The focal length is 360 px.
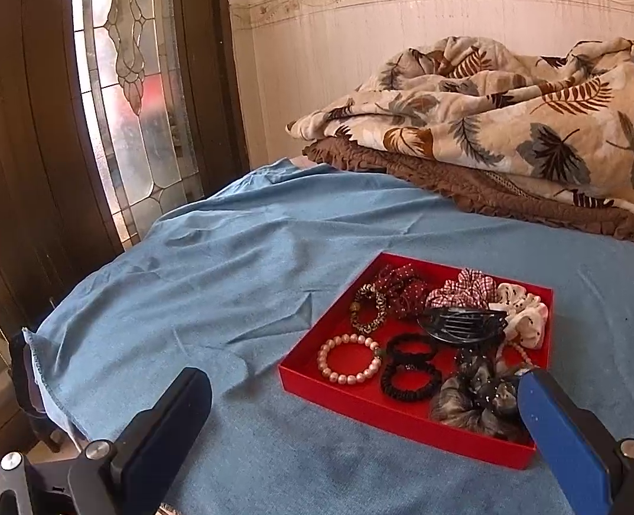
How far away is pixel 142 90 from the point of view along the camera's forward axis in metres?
0.938

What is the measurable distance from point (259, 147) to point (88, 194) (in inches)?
27.74

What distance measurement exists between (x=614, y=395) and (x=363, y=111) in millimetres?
767

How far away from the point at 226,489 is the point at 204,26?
1293 millimetres

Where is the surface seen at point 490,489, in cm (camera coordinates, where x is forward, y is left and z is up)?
(21.5, -12.9, -18.1)

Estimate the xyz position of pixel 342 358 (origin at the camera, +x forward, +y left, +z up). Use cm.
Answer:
(36.8, -2.6, -10.5)

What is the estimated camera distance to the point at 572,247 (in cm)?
50.6

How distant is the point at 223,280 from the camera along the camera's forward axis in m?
0.531

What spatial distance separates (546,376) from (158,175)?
118.5cm

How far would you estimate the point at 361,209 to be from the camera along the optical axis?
68.7 centimetres

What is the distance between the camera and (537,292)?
38.1 cm

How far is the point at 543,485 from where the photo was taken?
0.667ft

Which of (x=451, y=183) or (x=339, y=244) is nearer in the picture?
(x=339, y=244)

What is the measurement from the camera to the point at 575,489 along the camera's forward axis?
57 mm

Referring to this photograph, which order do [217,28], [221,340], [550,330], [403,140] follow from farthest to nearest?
[217,28]
[403,140]
[221,340]
[550,330]

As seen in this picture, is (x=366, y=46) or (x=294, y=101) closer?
(x=366, y=46)

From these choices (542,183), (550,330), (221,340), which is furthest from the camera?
(542,183)

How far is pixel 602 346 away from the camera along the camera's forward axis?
316 mm

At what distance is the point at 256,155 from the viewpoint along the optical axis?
1.375 metres

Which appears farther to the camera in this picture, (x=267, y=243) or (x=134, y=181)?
(x=134, y=181)

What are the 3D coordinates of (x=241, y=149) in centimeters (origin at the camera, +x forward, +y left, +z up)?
(131.1, 29.2, 40.6)

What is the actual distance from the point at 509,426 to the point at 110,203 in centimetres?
108.7

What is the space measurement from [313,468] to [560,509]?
0.203 meters
